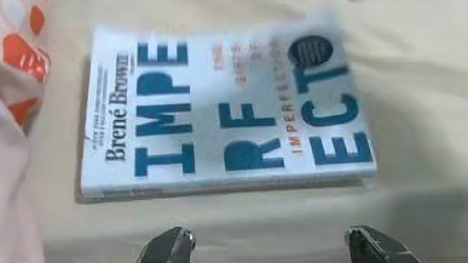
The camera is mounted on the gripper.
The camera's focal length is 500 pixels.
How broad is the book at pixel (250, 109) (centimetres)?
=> approximately 19.0 centimeters
